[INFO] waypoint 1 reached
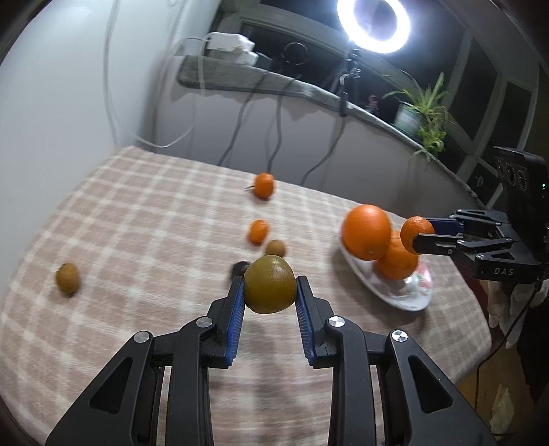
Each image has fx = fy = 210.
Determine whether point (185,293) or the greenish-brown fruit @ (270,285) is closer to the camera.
the greenish-brown fruit @ (270,285)
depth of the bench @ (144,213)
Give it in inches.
8.7 inches
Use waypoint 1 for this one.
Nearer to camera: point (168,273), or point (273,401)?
point (273,401)
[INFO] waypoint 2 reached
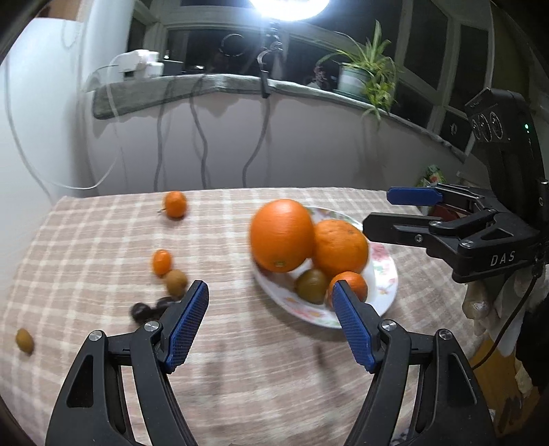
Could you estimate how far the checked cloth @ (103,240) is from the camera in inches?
8.7 inches
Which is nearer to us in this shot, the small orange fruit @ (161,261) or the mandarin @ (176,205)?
the small orange fruit
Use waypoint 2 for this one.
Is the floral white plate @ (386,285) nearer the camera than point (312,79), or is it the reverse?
the floral white plate @ (386,285)
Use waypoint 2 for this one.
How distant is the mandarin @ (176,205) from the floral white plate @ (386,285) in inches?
11.2 inches
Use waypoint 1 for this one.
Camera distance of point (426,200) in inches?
26.5 inches
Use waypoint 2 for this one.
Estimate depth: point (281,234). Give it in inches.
6.9 inches
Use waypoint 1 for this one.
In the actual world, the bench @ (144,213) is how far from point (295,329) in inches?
8.3 inches
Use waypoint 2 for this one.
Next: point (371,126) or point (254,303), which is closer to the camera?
point (254,303)
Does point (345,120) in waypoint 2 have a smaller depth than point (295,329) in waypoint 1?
no
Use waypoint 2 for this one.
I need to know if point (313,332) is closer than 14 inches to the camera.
yes
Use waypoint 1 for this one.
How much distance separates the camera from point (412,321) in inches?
8.6 inches
